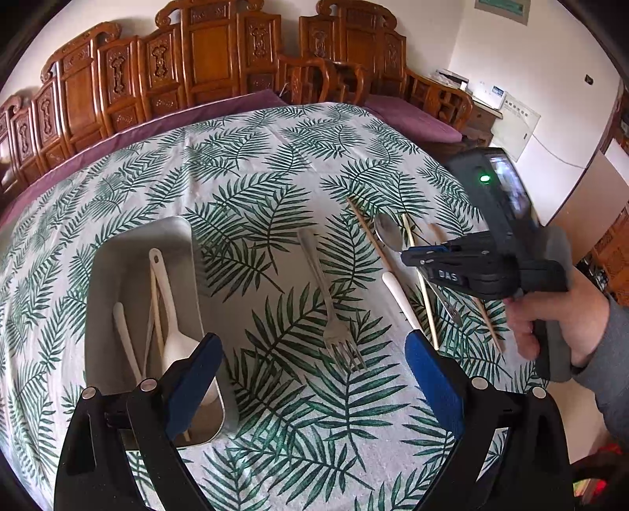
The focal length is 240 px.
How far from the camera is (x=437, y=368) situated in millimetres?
83

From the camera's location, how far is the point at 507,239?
121 millimetres

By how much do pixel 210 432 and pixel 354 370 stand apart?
139mm

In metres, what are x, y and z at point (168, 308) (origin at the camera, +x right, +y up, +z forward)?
(-0.144, -0.041, 0.206)

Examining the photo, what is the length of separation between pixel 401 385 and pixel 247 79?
4.235ft

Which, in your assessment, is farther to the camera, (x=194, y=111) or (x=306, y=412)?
(x=194, y=111)

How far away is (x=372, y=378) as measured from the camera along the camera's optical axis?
0.20 m

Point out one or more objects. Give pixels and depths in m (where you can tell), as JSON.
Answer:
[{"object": "white utensil", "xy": [401, 299], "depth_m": 0.240}, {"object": "grey tray", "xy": [118, 256], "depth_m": 0.204}, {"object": "white spoon", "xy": [173, 326], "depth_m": 0.190}, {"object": "metal fork", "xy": [334, 318], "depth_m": 0.227}, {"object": "loose chopsticks", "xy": [423, 283]}]

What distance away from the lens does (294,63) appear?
2.360 ft

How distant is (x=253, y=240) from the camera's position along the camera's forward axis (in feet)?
0.90

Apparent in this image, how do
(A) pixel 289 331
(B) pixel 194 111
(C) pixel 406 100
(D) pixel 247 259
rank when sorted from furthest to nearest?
(C) pixel 406 100
(B) pixel 194 111
(D) pixel 247 259
(A) pixel 289 331

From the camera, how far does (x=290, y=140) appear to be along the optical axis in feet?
1.39

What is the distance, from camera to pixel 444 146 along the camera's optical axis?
905 mm

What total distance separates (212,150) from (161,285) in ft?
0.96

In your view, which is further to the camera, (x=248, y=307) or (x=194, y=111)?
(x=194, y=111)

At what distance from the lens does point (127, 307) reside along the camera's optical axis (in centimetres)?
20.1

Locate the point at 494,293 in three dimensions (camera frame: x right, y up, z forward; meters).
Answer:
(0.122, -0.018, 0.130)

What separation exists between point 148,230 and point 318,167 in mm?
275
